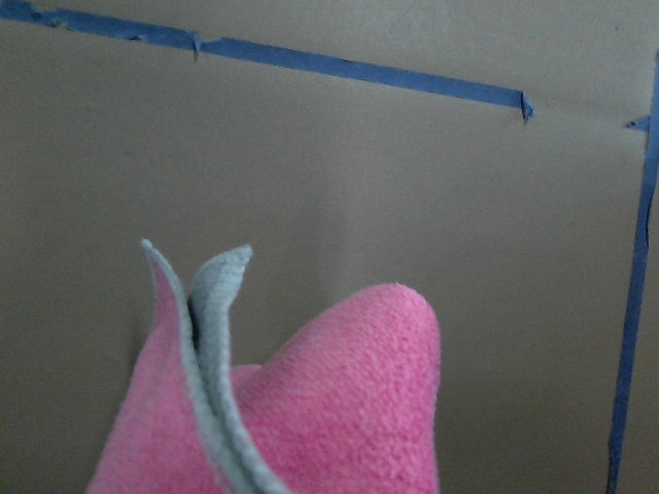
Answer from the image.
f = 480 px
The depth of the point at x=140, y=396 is 10.1 centimetres.
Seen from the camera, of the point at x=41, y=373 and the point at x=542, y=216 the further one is the point at x=542, y=216.
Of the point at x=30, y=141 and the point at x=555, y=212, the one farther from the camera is the point at x=555, y=212.
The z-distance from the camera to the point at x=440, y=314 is 26.6 centimetres.
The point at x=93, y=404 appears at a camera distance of 23.8 centimetres.
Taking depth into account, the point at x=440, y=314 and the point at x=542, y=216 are 8.2 centimetres apart.
